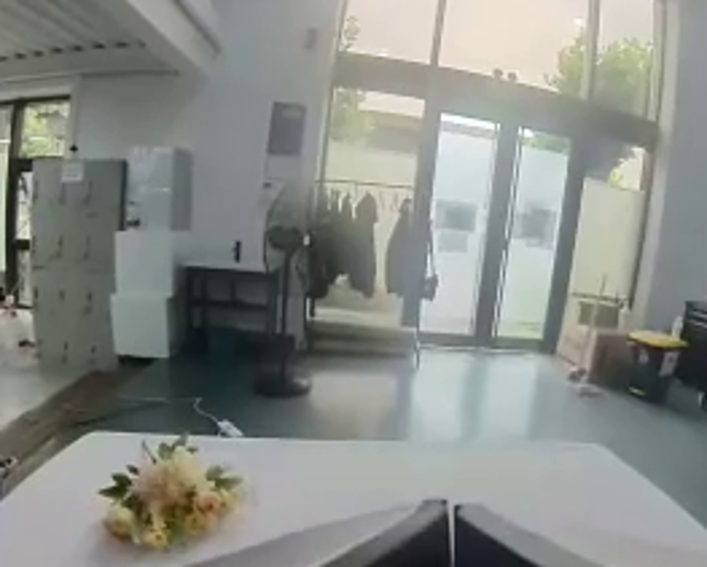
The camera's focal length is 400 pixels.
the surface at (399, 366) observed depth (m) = 3.56
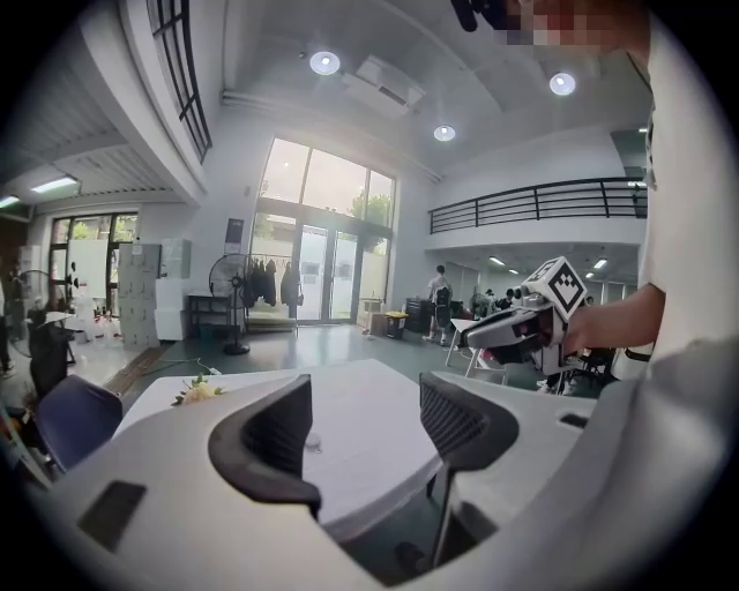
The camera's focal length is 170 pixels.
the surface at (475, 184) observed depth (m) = 4.10
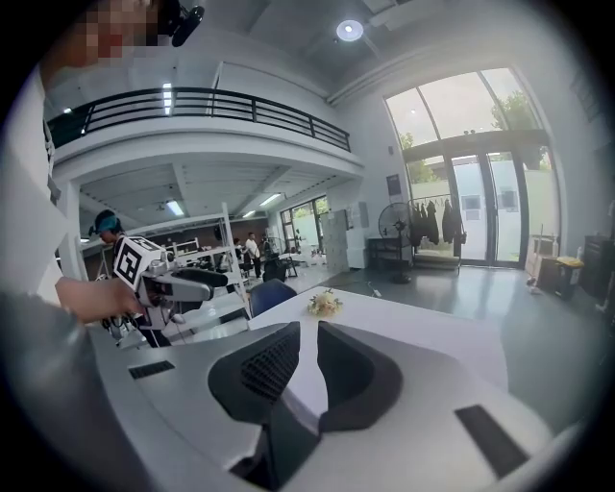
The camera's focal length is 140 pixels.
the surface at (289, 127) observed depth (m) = 2.35
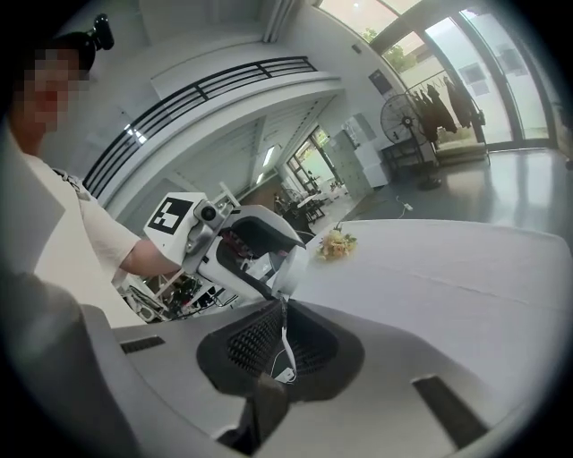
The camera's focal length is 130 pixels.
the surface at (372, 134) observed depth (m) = 2.34
